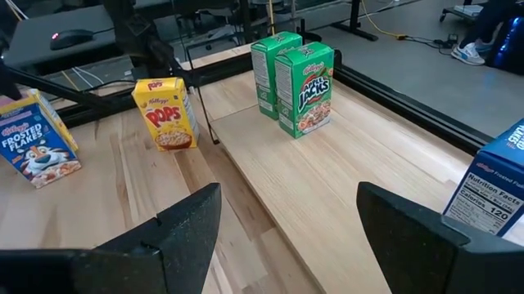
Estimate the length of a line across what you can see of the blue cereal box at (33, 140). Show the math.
Real span: about 13.5 cm
Endpoints: (11, 103), (57, 179)
Span in the image = sqrt((57 - 11)^2 + (179 - 103)^2) = 89 px
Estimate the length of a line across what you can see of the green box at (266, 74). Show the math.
Real span: about 11.6 cm
Endpoints: (258, 102), (280, 32)
Span in the image = sqrt((280 - 258)^2 + (102 - 32)^2) = 73 px
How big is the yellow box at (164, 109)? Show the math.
Real span: about 12.9 cm
Endpoints: (155, 79), (177, 148)
Span in the image = sqrt((177 - 155)^2 + (148 - 79)^2) = 72 px
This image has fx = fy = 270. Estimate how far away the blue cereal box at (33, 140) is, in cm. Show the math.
Depth = focal length * real span / span in the image = 270 * 13.5 / 89 = 41.0 cm
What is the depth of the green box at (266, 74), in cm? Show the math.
Depth = focal length * real span / span in the image = 270 * 11.6 / 73 = 42.9 cm
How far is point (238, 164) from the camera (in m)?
0.39
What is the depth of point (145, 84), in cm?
42.5
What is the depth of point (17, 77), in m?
0.49
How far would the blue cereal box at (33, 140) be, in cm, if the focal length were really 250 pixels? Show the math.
Depth = focal length * real span / span in the image = 250 * 13.5 / 89 = 37.9 cm
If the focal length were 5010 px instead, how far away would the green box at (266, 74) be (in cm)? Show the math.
Depth = focal length * real span / span in the image = 5010 * 11.6 / 73 = 796.1 cm
